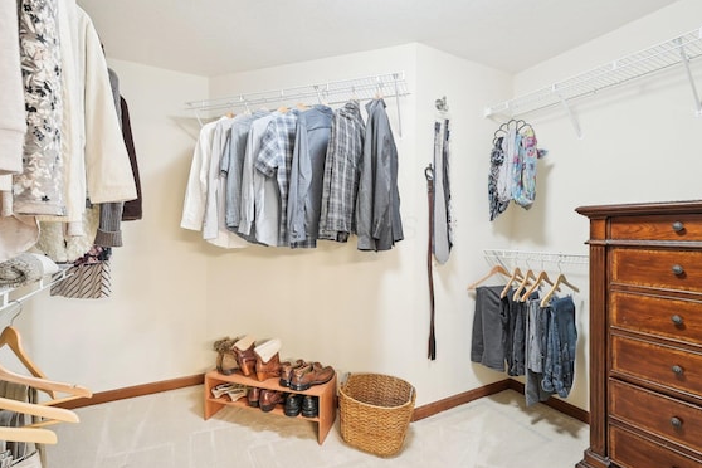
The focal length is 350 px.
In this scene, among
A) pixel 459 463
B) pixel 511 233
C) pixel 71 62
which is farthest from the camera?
pixel 511 233

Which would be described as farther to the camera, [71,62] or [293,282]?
[293,282]

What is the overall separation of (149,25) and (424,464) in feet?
8.53

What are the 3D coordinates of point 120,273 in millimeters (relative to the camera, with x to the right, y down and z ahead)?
(-1504, 257, 2203)

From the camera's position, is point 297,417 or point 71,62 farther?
point 297,417

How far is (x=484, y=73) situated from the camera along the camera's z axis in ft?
7.59

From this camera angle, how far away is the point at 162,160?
90.0 inches

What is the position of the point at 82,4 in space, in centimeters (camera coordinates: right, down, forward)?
(-129, -110, 159)

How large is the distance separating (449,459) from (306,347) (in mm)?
993

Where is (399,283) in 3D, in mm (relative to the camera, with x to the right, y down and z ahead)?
(277, 286, 2029)

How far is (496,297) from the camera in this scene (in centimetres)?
211

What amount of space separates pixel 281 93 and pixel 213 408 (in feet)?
6.43

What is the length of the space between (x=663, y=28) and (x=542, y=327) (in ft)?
5.18

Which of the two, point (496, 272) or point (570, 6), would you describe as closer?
point (570, 6)

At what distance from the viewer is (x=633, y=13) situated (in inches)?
69.5

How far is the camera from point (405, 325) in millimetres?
2020

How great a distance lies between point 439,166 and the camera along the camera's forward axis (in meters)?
2.06

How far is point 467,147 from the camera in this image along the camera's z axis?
2229 millimetres

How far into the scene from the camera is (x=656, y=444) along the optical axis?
53.3 inches

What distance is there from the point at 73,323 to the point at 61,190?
1.92 meters

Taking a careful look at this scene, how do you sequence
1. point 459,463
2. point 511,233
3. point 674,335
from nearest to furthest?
point 674,335 < point 459,463 < point 511,233

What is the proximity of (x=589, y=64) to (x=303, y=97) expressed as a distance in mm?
1665

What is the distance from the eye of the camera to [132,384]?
2244 millimetres
